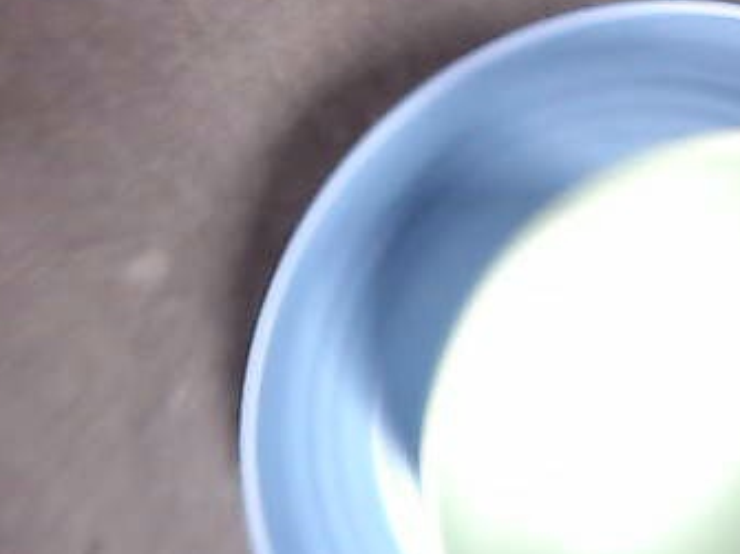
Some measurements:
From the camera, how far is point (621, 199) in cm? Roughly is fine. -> 20 centimetres
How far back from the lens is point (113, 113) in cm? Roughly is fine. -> 24 centimetres
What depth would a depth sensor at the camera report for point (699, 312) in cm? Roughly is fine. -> 25 centimetres
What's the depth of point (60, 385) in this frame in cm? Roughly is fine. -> 24 centimetres
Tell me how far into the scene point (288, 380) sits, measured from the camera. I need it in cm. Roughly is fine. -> 23 centimetres
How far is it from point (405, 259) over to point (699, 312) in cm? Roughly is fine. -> 8 centimetres
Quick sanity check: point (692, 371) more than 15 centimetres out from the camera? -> yes
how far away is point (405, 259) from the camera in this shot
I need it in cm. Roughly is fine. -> 24 centimetres
